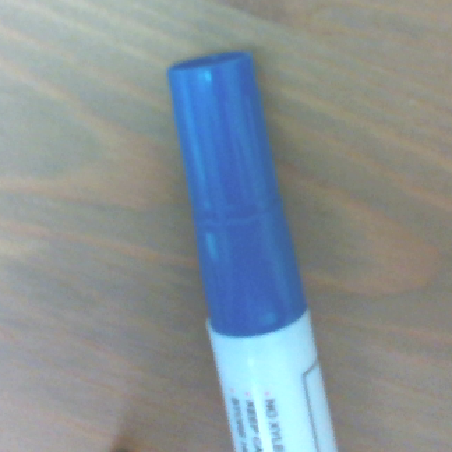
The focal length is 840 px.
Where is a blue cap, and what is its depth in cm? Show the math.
Position in the image: (247, 255)
Endpoints: (202, 57), (262, 332)
Apparent size = sqrt((262 - 202)**2 + (332 - 57)**2) = 281 px
Actual size ~ 4.1 cm
Depth = focal length * actual size / apparent size = 840 * 4.1 / 281 = 12.3 cm
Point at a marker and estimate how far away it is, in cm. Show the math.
Position in the image: (260, 320)
Endpoints: (201, 268), (294, 249)
Apparent size = sqrt((294 - 201)**2 + (268 - 249)**2) = 95 px
Actual size ~ 1.4 cm
Depth = focal length * actual size / apparent size = 840 * 1.4 / 95 = 12.4 cm
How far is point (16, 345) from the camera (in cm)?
13.8
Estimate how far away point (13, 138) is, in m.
0.131
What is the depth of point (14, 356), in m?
0.138
